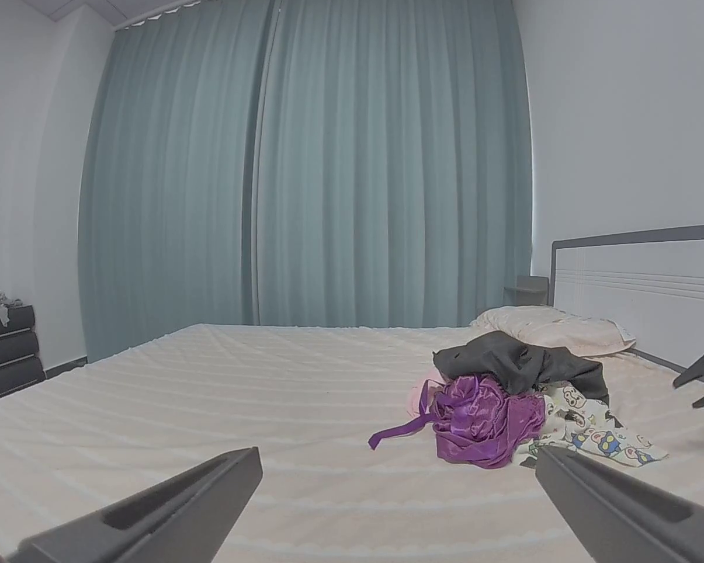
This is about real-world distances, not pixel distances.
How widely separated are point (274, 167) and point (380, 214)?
0.72 meters

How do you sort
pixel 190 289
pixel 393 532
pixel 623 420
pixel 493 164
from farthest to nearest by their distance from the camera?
pixel 190 289 → pixel 493 164 → pixel 623 420 → pixel 393 532

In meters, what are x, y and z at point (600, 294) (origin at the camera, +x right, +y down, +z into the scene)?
(1.023, 0.037, 0.998)

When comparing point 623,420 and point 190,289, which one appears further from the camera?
point 190,289

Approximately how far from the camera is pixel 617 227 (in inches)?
35.85

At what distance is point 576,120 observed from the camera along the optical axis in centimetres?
114.5

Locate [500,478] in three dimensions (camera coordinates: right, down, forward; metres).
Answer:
(0.213, 0.292, 0.357)

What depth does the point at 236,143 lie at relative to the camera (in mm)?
1835

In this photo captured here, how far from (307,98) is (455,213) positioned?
1.19m

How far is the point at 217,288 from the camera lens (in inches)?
73.67

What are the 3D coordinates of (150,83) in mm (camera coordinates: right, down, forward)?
(-1581, -1514, 1903)

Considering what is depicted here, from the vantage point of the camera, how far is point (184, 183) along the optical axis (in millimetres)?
1879

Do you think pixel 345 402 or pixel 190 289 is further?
pixel 190 289

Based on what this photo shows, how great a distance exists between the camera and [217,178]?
72.99 inches

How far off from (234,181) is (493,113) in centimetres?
169.8

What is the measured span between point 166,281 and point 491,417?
2.10 meters

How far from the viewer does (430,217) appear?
1.75 metres

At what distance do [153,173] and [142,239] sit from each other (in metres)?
0.46

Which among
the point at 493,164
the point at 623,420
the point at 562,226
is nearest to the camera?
the point at 623,420

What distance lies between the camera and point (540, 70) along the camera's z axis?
1.44 m

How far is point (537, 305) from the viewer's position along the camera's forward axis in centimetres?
155.3

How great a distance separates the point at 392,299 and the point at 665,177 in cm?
145.1
